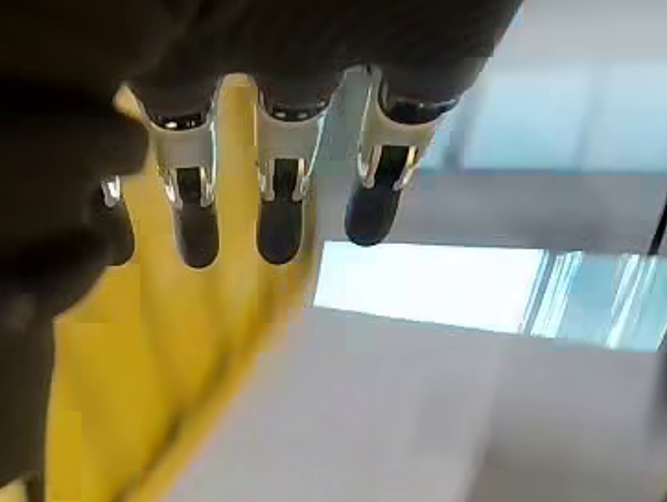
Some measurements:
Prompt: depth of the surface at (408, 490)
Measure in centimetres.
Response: 109.3 cm.

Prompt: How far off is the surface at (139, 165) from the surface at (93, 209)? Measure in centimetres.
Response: 0.8 cm.

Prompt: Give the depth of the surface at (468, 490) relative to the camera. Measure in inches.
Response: 43.0 in.

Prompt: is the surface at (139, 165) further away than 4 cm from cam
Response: Yes.

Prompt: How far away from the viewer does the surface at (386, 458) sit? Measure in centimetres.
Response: 116.5 cm.

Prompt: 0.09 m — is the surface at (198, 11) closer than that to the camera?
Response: Yes.

